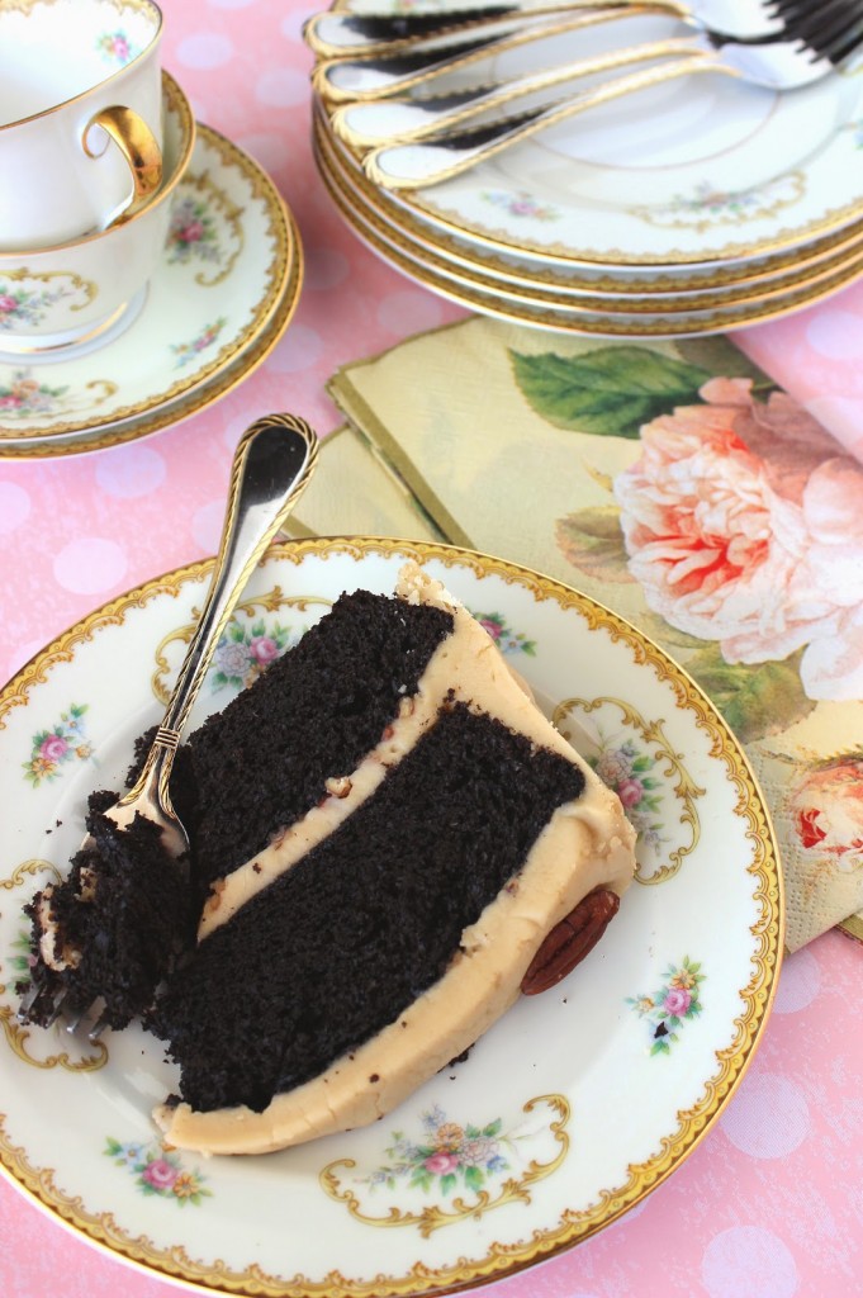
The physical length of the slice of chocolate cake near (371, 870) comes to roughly 11.8 centimetres.
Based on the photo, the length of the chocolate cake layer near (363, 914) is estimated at 10.0 centimetres.
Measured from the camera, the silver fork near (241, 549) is 40.5 centimetres away.
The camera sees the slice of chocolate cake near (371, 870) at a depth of 36.6 centimetres.
